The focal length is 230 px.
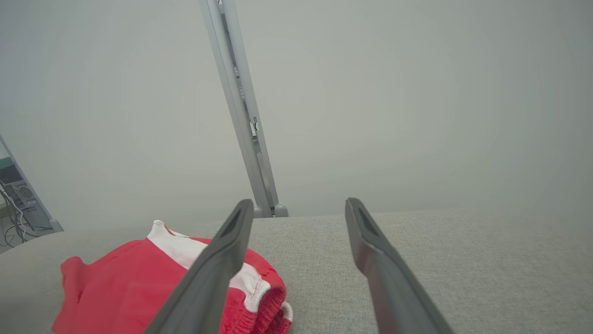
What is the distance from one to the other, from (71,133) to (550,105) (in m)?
1.295

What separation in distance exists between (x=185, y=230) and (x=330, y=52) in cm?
46.6

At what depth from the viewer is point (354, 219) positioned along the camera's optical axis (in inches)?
3.55

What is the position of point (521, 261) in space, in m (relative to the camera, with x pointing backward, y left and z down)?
(-0.217, -0.225, 0.078)

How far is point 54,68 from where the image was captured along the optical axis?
0.638 meters

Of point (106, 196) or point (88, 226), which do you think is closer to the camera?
point (106, 196)

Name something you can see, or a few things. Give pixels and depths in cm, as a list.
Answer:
- garment [125, 287]: 22.8 cm

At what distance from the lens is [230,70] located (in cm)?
55.4

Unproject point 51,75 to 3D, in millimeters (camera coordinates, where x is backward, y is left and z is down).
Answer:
(-651, 737, -327)

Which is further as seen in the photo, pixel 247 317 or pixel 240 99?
pixel 240 99

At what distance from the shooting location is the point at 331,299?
0.209 meters

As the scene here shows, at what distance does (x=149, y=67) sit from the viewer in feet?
1.913

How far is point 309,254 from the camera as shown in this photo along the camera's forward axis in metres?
0.274

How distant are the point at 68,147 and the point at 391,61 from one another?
1.020 meters

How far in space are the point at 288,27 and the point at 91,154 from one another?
747 mm

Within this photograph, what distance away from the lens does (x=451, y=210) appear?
1.075 feet

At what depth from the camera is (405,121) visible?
1.701ft

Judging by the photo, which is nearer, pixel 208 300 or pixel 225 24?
pixel 208 300
